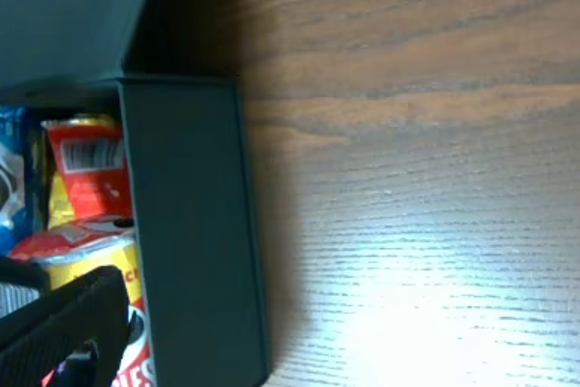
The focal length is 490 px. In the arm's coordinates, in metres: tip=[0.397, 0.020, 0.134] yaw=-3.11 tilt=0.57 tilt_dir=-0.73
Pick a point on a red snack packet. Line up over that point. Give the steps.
Red snack packet: pixel (85, 136)
Spot straight below the gripper: (488, 186)
Gap right in the picture ≈ -0.220 m
Gap up in the picture ≈ 0.018 m
Picture right, in the arm's axes = (cos(yaw), sin(yaw)) = (cos(-3.11), sin(-3.11)) = (-1.000, -0.032)
Picture up, in the arm's axes = (-sin(yaw), cos(yaw)) = (0.032, -1.000)
Move = gap right · picture right + gap up · picture up = -0.220 · (-1.000, -0.032) + 0.018 · (0.032, -1.000) = (0.221, -0.011) m
Goal = tip + move = (0.397, 0.020) + (0.221, -0.011) = (0.618, 0.009) m
Distance to move = √(0.221² + (-0.011)²) = 0.221 m
Already lined up (within 0.02 m)? 0.221 ≥ 0.02, so no
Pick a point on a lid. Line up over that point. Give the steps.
Lid: pixel (36, 32)
Spot straight below the gripper: (488, 186)
Gap right in the picture ≈ -0.228 m
Gap up in the picture ≈ 0.075 m
Picture right, in the arm's axes = (cos(yaw), sin(yaw)) = (cos(-3.11), sin(-3.11)) = (-1.000, -0.032)
Picture up, in the arm's axes = (-sin(yaw), cos(yaw)) = (0.032, -1.000)
Move = gap right · picture right + gap up · picture up = -0.228 · (-1.000, -0.032) + 0.075 · (0.032, -1.000) = (0.230, -0.068) m
Goal = tip + move = (0.397, 0.020) + (0.230, -0.068) = (0.627, -0.048) m
Distance to move = √(0.230² + (-0.068)²) = 0.240 m
Already lined up (within 0.02 m)? 0.240 ≥ 0.02, so no
